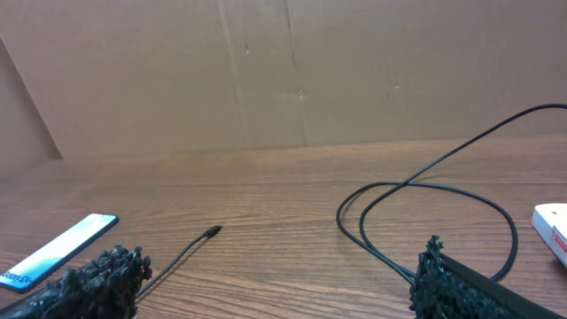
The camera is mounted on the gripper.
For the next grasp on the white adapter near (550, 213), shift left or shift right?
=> My answer: right.
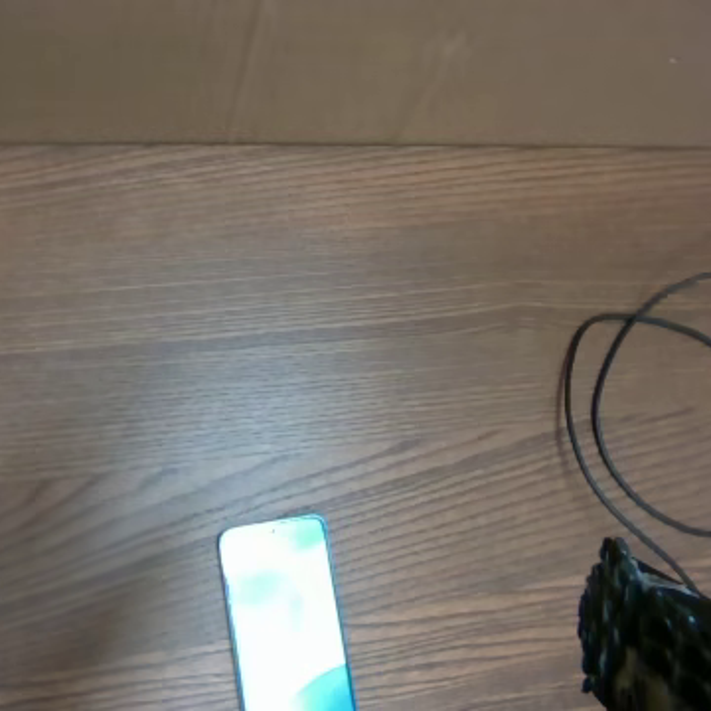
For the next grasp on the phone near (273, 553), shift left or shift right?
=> My answer: left.
